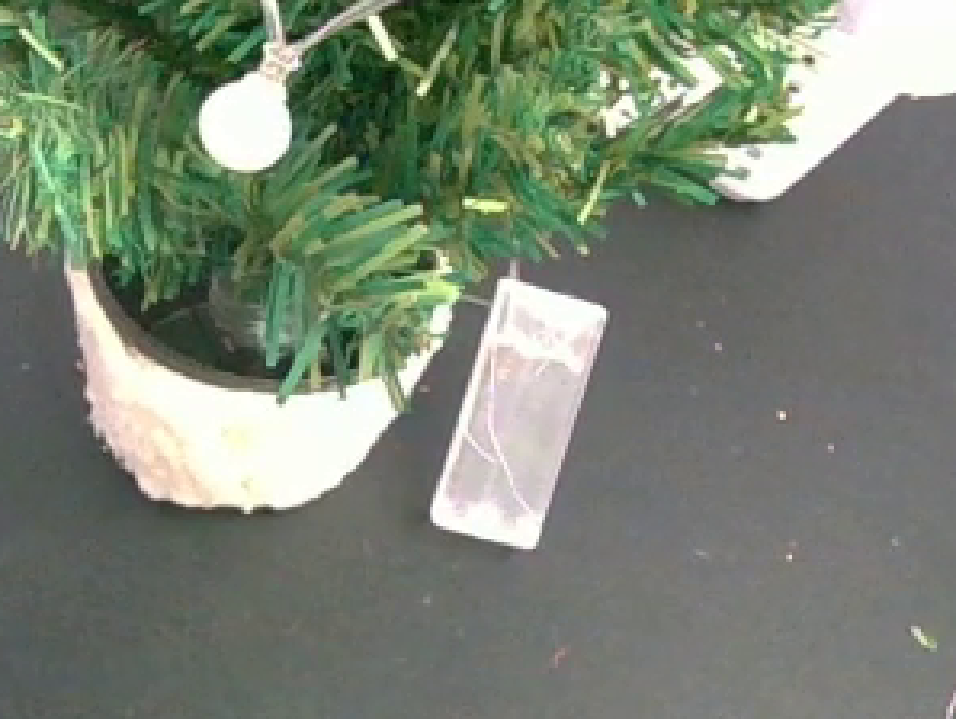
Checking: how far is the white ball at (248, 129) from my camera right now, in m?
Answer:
Approximately 0.213 m
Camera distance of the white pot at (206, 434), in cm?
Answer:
Approximately 32.5 cm
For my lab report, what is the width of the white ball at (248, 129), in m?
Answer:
Approximately 0.015 m
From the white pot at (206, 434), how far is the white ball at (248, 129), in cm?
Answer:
Approximately 13.0 cm
